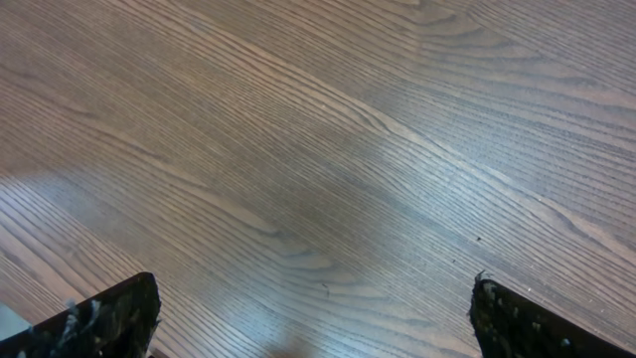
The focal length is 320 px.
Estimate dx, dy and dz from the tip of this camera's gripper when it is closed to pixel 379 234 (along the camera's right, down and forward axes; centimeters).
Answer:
(6.3, 2.2, 23.7)

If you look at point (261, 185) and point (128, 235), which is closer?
point (261, 185)

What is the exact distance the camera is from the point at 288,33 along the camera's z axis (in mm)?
351

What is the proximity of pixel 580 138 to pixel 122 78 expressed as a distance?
0.50m

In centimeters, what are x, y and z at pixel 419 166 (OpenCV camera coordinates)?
(10.2, -1.3, 32.8)

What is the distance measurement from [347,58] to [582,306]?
1.098ft

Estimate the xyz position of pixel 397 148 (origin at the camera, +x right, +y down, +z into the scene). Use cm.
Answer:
(8.1, -3.2, 33.1)

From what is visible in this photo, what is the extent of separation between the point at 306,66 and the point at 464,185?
0.674 ft

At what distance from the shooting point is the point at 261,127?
0.35 metres

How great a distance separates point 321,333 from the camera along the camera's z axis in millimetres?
340

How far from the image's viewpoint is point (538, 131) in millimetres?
312

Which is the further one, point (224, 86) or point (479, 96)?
point (224, 86)

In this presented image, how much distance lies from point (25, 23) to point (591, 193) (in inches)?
26.34

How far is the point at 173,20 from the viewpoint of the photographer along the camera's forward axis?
372 mm

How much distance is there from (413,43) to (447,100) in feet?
0.23

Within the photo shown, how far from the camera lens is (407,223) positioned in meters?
0.33

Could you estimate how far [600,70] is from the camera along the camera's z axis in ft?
1.00

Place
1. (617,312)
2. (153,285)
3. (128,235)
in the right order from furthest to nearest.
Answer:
(128,235)
(617,312)
(153,285)

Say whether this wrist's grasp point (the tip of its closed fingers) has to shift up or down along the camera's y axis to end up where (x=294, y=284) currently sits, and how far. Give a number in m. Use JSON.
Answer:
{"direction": "down", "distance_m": 0.079}

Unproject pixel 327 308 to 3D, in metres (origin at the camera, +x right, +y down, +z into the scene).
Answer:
(0.009, 0.136, 0.340)

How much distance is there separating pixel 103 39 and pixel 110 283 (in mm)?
293

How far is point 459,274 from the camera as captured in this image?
0.32m

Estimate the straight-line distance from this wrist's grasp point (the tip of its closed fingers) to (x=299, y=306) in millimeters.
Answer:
270

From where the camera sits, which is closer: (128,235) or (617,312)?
(617,312)

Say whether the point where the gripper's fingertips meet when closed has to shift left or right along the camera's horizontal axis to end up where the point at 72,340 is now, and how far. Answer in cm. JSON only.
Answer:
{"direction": "left", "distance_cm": 4.8}

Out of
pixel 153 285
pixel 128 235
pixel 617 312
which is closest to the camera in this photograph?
pixel 153 285

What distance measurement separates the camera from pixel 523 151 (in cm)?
31.4
